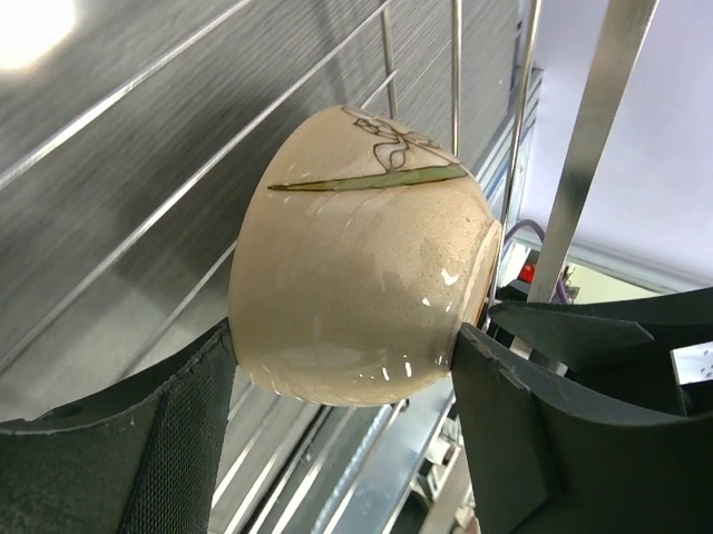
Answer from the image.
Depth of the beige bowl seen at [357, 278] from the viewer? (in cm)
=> Its depth is about 12.1 centimetres.
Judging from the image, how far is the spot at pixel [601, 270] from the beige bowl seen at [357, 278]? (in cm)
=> I'd say 63.8 centimetres.
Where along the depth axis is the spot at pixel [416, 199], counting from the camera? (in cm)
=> Maybe 12.7 centimetres.
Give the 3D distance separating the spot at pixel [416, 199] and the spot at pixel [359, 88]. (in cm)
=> Approximately 11.2 centimetres.
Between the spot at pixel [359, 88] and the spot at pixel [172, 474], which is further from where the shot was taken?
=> The spot at pixel [359, 88] is deeper.
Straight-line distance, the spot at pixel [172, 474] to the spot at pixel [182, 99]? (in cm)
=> My estimate is 10.7 centimetres.
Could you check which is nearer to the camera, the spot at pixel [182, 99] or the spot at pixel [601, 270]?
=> The spot at pixel [182, 99] is closest.
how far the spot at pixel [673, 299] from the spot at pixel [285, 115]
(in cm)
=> Roughly 19.7 centimetres in a straight line.
